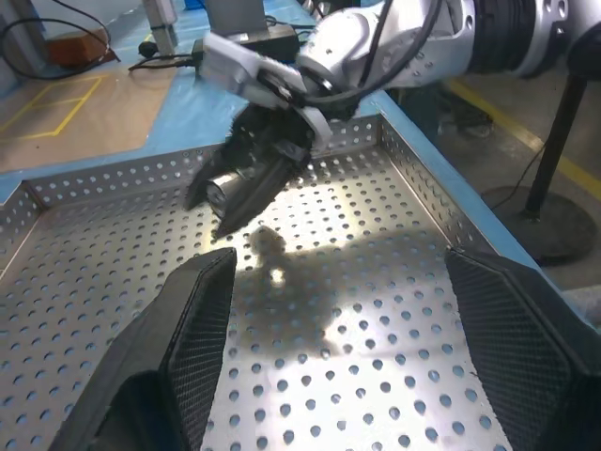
[request] Give the depth of the surface at (x=254, y=101) relative to the camera. Report lengths in centimeters. Digits only.
[reply] 26.1
[request] Depth to the surface at (x=406, y=80), please. Report lengths in centimeters. Digits only.
[reply] 26.6
[request] What's the distance from my viewpoint to the surface at (x=281, y=91), in centimeters? Digits only.
[reply] 24.1
[request] Report the depth value at the surface at (x=454, y=208). Report lengths in centimeters. Digits only.
[reply] 28.2
